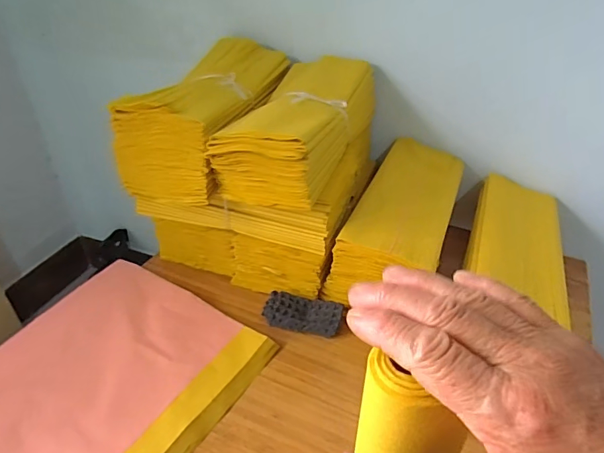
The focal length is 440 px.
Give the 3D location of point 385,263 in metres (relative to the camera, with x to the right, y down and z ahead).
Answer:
(0.108, 0.048, 0.567)

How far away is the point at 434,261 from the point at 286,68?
1.409ft

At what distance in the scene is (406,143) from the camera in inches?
30.94

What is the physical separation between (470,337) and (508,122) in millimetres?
1649

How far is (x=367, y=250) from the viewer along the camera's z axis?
577mm

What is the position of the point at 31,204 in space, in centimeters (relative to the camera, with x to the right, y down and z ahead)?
(-73.0, -6.0, 118.0)

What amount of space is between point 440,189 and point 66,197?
1.043 metres

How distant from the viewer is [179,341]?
0.585 m

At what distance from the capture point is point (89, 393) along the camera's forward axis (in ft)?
1.743

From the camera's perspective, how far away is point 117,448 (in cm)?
47.1

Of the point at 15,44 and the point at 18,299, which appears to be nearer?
the point at 15,44

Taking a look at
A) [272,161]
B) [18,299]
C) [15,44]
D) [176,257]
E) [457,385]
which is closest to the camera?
[457,385]

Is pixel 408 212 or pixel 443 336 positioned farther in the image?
pixel 408 212

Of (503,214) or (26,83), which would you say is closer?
(503,214)

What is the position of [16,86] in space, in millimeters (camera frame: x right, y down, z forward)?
(-696, -342, 1068)

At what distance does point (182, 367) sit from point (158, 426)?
79mm

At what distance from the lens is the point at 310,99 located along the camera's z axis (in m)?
0.634

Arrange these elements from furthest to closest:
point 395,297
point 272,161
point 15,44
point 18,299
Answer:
point 18,299
point 15,44
point 272,161
point 395,297

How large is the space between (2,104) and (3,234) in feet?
1.084

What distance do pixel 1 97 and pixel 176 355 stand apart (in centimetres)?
87.8

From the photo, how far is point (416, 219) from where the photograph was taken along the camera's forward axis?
622 millimetres

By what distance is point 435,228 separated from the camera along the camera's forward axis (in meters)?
0.619

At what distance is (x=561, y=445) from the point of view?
15.2 centimetres
